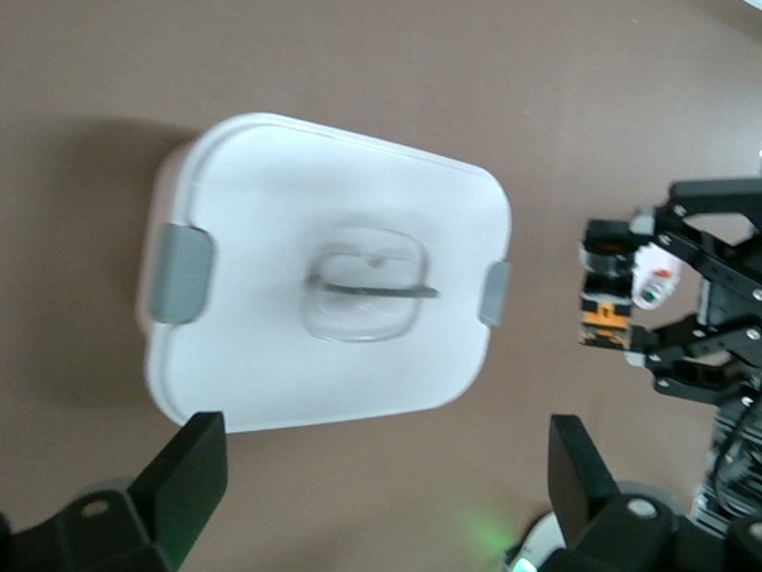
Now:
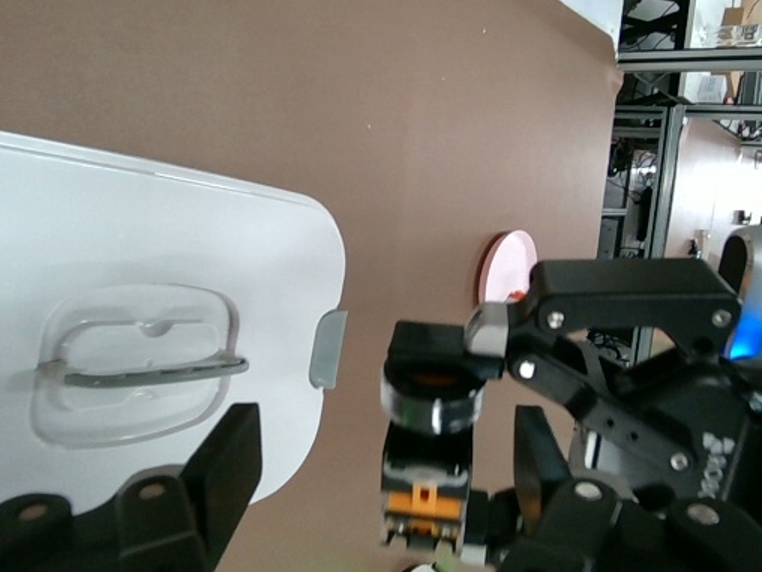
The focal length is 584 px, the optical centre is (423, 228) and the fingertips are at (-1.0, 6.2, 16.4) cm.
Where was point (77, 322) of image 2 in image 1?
[328, 251]
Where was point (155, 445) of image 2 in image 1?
[370, 347]
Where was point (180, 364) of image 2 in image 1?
[390, 287]
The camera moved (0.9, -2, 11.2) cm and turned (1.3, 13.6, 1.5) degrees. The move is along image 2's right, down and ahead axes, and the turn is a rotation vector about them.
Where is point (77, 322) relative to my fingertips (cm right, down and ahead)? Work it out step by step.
Match in image 1: (328, 251)
Lens distortion: small
Corrected for the turn = (328, 251) rotated by (-1.3, -13.6, -1.5) degrees = (178, 271)
Disparity in x = 178 - 77 = 101 px
Pixels from centre = 178 - 423 = -245 px
Depth = (focal length * move right - pixels from centre * move ahead) / disparity = (584 * 0.9 - (-245) * 11.2) / 101 = (525.6 - (-2744)) / 101 = 3269.6 / 101 = 32.4 cm
Right of the camera ≈ -19.4 cm
Down from the camera ≈ 5.2 cm
Offset = (right, down, depth) - fingertips = (-19.4, 5.2, 32.4) - (-1.0, 6.2, 16.4) = (-18.4, -1.0, 16.0) cm
Would closing now pinch that exact spot? no
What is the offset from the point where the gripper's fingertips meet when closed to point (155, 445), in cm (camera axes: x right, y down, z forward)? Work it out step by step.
Match in image 1: (370, 347)
Lens distortion: small
Corrected for the turn = (370, 347) rotated by (-1.3, -13.6, -1.5) degrees = (227, 371)
Disparity in y = 371 - 445 = -74 px
Pixels from centre = 371 - 228 = 143 px
Depth = (focal length * move down - pixels from centre * move ahead) / disparity = (584 * (-2) - 143 * 11.2) / (-74) = (-1168 - 1601.6) / (-74) = -2769.6 / (-74) = 37.4 cm
Right of the camera ≈ -17.4 cm
Down from the camera ≈ 14.0 cm
Offset = (right, down, depth) - fingertips = (-17.4, 14.0, 37.4) - (-1.0, 6.2, 16.4) = (-16.4, 7.8, 21.0) cm
Would closing now pinch that exact spot? no
